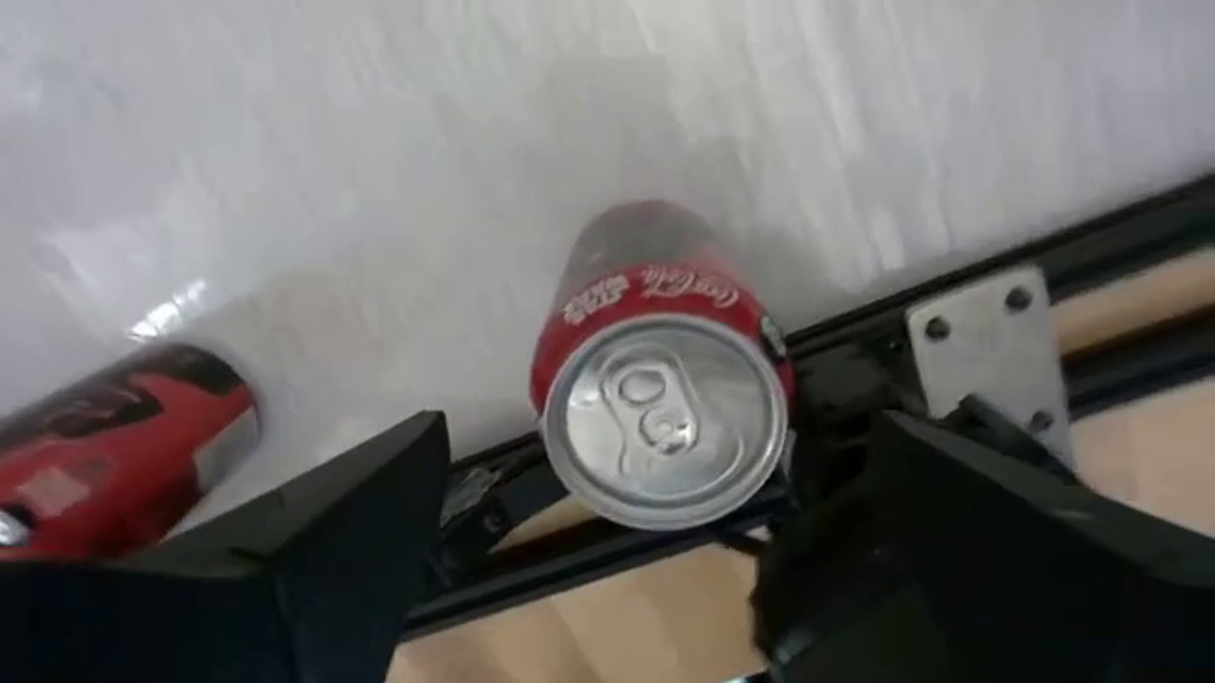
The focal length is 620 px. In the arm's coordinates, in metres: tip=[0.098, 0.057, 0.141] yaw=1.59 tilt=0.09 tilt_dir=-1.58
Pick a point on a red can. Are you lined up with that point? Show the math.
Red can: pixel (663, 395)
Spot straight below the gripper: (667, 380)
Error right in the picture ≈ 0.000 m
Error up in the picture ≈ -0.003 m
Picture right, in the arm's axes = (cos(yaw), sin(yaw)) = (cos(1.59), sin(1.59)) = (-0.019, 1.000)
Picture up, in the arm's axes = (-sin(yaw), cos(yaw)) = (-1.000, -0.019)
Move = error right · picture right + error up · picture up = 0.000 · (-0.019, 1.000) + (-0.003) · (-1.000, -0.019) = (0.003, 0.000) m
Target = tip + move = (0.098, 0.057) + (0.003, 0.000) = (0.101, 0.057) m
Length of the move = √(0.003² + 0.000²) = 0.003 m
Lined up (within 0.02 m)? 0.003 < 0.02, so yes
